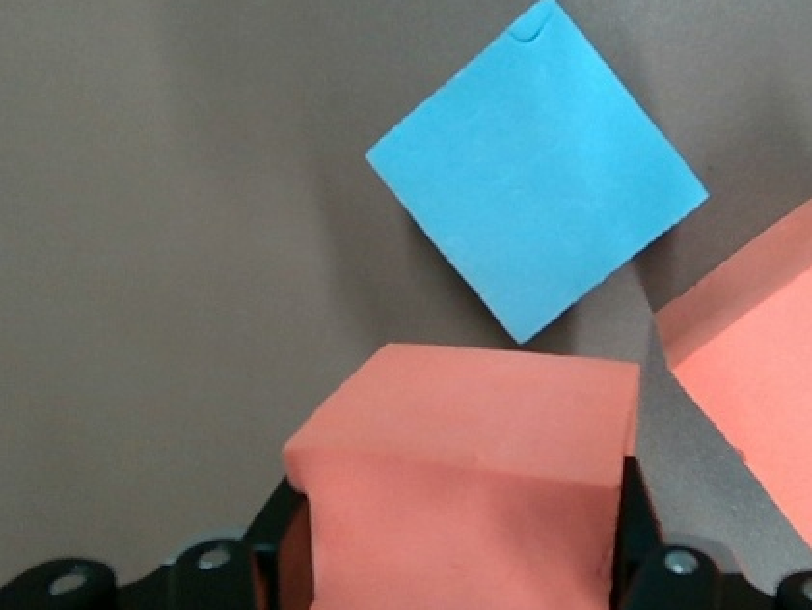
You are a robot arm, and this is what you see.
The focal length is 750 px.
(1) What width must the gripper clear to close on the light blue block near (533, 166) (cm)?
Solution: 5.8 centimetres.
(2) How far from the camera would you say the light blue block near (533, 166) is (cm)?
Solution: 17.8 centimetres.
